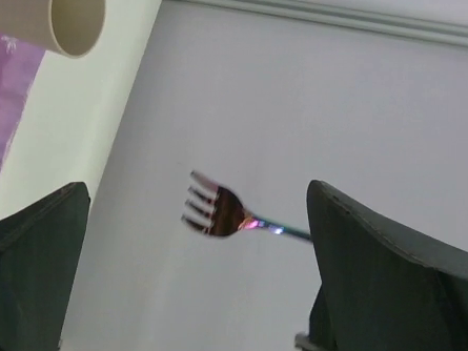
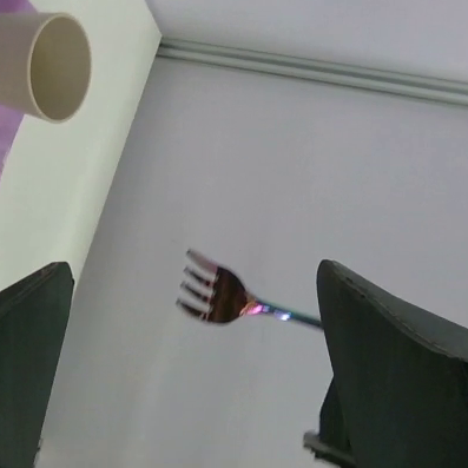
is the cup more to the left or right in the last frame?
left

